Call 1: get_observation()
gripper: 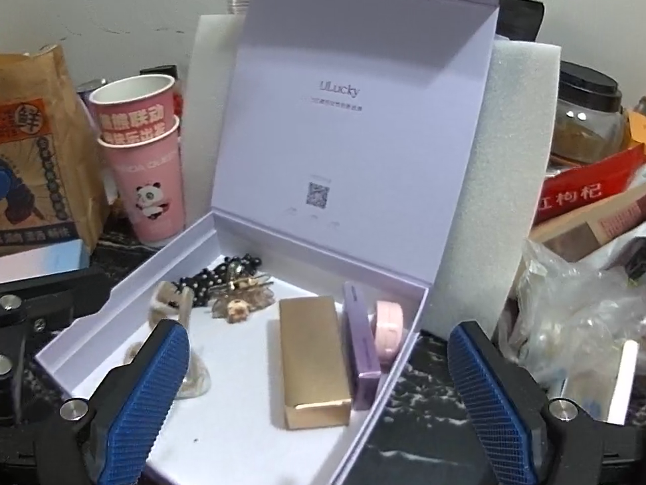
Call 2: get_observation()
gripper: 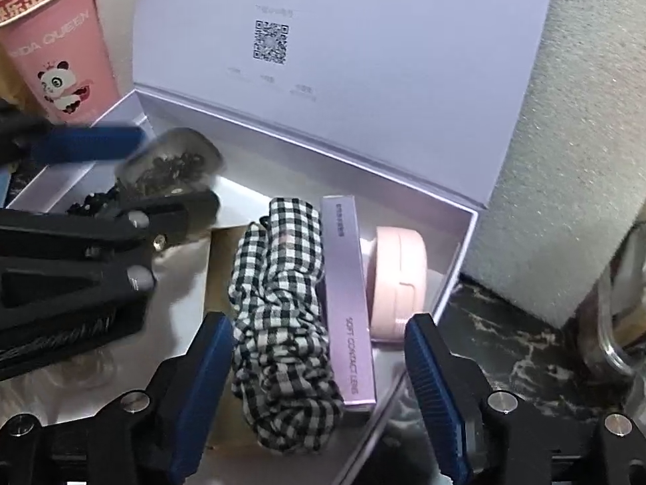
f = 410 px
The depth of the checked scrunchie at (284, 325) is 12.9 centimeters.
